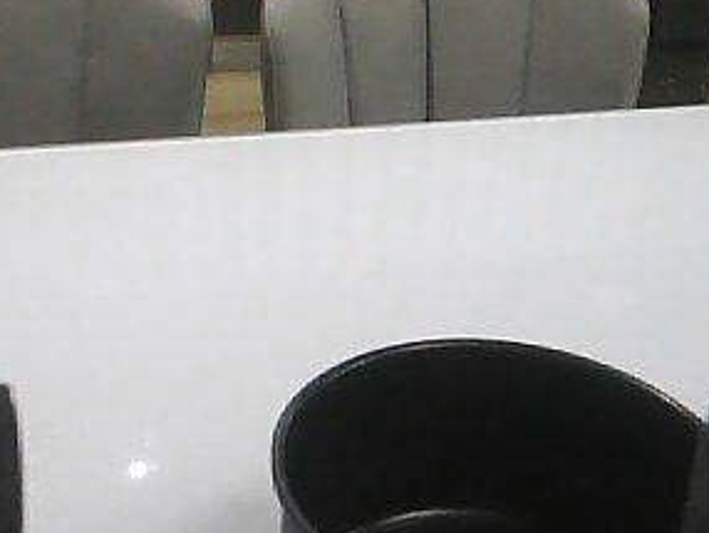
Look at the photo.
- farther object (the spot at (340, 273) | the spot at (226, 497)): the spot at (340, 273)
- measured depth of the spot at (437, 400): 518 mm
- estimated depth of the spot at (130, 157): 921 mm
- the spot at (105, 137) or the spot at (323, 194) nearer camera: the spot at (323, 194)
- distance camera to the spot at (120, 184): 871 mm
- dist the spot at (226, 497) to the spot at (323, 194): 357 mm
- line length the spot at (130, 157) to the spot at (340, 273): 243 mm
